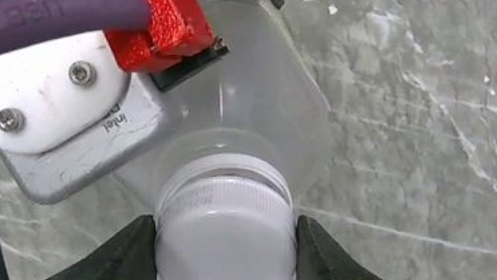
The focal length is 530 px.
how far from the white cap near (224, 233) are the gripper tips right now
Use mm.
11 mm
